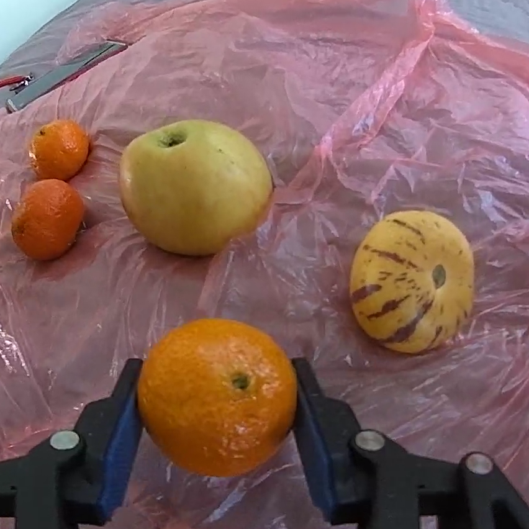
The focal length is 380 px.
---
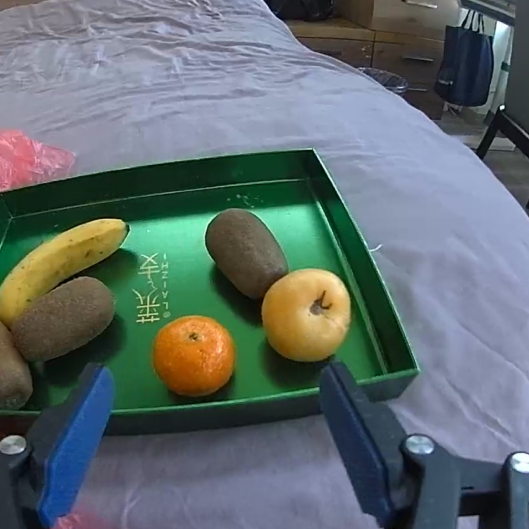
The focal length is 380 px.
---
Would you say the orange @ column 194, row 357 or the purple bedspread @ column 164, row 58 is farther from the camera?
the purple bedspread
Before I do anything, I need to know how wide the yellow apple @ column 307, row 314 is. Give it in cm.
5.1 centimetres
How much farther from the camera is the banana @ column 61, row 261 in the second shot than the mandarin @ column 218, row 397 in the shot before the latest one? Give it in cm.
17.1 centimetres
